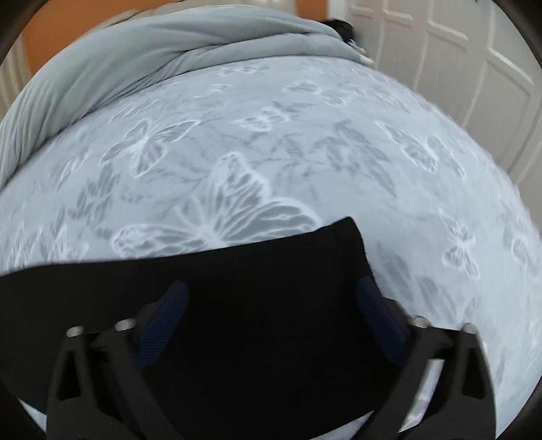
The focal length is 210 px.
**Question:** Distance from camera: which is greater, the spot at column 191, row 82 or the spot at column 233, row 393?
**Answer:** The spot at column 191, row 82

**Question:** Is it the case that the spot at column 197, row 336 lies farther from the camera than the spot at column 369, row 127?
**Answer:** No

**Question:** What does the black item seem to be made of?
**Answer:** Soft fabric

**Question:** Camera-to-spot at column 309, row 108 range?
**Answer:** 0.25m

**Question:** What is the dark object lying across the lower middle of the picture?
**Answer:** It is a piece of black cloth, possibly a garment.

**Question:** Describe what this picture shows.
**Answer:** A gripper's two dark jaws are positioned over a black cloth lying on a pale, butterfly-patterned sheet, with a bunched-up light grey cover behind it.

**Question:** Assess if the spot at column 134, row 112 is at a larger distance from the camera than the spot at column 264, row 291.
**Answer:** Yes

